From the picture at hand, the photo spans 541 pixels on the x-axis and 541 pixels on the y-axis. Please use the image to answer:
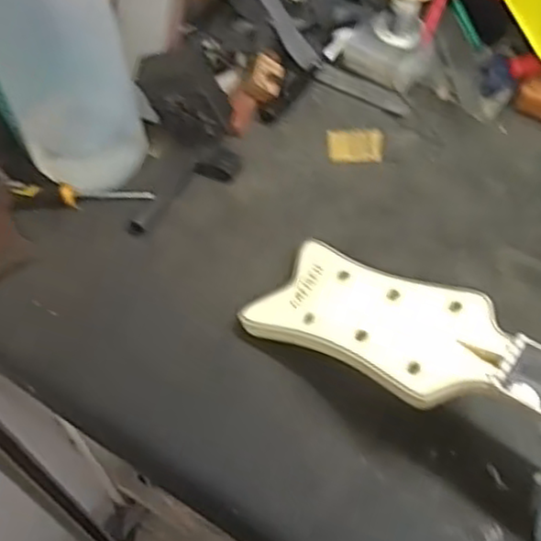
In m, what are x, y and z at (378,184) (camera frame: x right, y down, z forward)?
(0.098, -0.077, 0.609)

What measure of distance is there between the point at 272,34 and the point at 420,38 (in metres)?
0.14

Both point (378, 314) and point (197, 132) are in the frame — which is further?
point (197, 132)

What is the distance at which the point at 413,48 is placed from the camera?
660 millimetres

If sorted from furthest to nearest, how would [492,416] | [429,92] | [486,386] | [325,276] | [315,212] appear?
1. [429,92]
2. [315,212]
3. [325,276]
4. [492,416]
5. [486,386]

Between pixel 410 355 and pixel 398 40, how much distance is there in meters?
0.36

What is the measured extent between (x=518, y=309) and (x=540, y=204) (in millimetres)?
108

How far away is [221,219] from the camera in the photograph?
581 millimetres

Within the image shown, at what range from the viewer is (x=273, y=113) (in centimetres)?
64.8

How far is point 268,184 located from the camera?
1.980 ft

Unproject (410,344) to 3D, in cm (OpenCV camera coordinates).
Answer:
(9.5, 5.0, 45.1)

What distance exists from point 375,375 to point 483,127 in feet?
1.01

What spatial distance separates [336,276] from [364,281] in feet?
0.08

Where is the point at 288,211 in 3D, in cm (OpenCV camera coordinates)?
(1.6, -5.0, 58.7)

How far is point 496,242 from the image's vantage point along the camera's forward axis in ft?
1.85

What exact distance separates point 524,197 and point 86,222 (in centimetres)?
37.6

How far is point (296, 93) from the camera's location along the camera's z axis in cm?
67.0

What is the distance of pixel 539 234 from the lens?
1.856 ft

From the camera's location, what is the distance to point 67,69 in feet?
1.80

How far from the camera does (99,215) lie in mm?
586

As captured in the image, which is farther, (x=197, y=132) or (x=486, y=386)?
(x=197, y=132)

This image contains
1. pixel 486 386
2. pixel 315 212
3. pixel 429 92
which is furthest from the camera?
pixel 429 92

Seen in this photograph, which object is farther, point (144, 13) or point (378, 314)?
point (144, 13)
